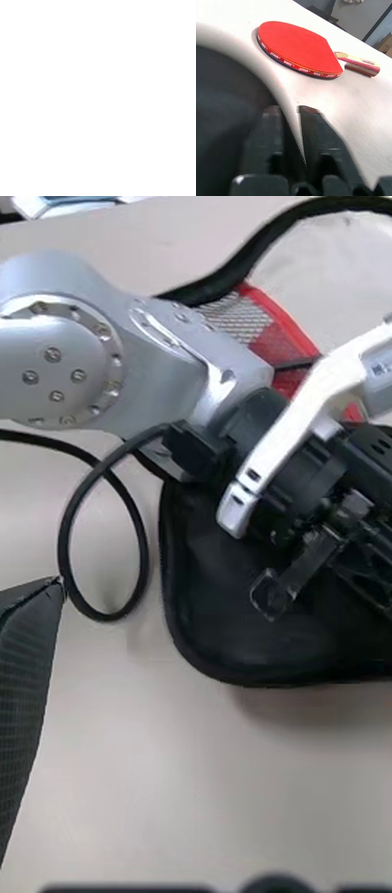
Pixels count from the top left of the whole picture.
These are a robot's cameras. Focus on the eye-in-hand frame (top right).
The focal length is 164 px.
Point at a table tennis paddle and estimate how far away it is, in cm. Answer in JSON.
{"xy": [295, 48], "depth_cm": 30.6}
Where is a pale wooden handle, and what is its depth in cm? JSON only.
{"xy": [359, 64], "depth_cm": 35.6}
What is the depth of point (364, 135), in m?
0.223
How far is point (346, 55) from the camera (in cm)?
36.4
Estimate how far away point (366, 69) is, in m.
0.360
